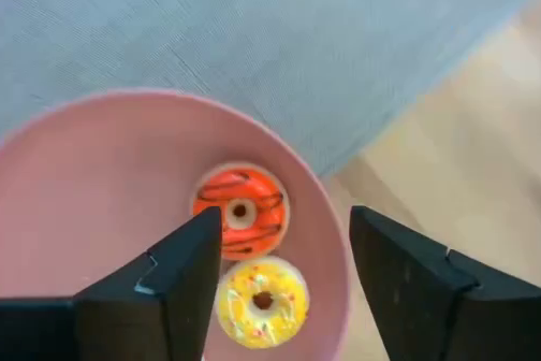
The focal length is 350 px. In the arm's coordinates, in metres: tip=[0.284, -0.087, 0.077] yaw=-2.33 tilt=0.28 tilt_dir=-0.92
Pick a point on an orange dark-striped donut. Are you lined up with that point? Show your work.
Orange dark-striped donut: at (238, 211)
Going straight down, the gripper lands at: (276, 195)
Gap right in the picture: about -0.019 m
Gap up in the picture: about -0.009 m
Picture right, in the arm's axes = (cos(yaw), sin(yaw)) = (cos(-2.33), sin(-2.33)) = (-0.688, -0.725)
Picture up, in the arm's axes = (-sin(yaw), cos(yaw)) = (0.725, -0.688)
Move = gap right * picture right + gap up * picture up = -0.019 * (-0.688, -0.725) + (-0.009) * (0.725, -0.688) = (0.007, 0.020) m
Goal = tip + move = (0.284, -0.087) + (0.007, 0.020) = (0.291, -0.067) m
Distance to move = sqrt(0.007^2 + 0.020^2) = 0.021 m
Lined up (within 0.02 m)? 0.021 >= 0.02, so no
